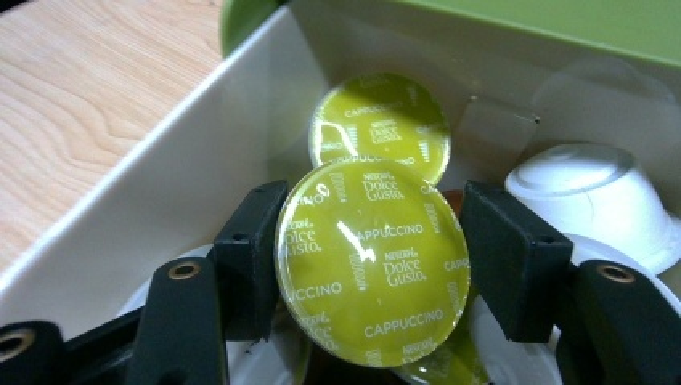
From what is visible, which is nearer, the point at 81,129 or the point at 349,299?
the point at 349,299

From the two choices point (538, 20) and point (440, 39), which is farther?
point (440, 39)

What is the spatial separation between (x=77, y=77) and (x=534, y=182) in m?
0.308

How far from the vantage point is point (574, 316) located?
2.51 inches

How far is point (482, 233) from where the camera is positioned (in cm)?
8.6

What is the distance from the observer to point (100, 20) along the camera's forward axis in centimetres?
30.2

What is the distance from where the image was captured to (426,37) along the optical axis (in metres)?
0.117

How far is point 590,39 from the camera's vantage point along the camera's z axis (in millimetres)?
72

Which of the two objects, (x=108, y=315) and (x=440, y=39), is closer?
(x=108, y=315)

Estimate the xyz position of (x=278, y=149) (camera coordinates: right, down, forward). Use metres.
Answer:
(-0.021, -0.014, 0.119)

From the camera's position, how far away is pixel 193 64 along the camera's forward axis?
0.878 ft

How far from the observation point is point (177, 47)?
0.281m

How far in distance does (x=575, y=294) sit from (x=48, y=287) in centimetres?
9.6

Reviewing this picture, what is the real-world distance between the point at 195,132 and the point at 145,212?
0.021 meters

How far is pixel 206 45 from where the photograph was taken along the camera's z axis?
28.2cm

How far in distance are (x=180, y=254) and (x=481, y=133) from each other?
112 millimetres

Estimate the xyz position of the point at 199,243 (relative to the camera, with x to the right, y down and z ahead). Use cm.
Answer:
(-3.9, 1.4, 9.8)

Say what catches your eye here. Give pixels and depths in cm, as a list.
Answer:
- green capsule (371, 260): 7.7 cm
- box (161, 193): 7.9 cm
- white capsule (590, 196): 10.1 cm
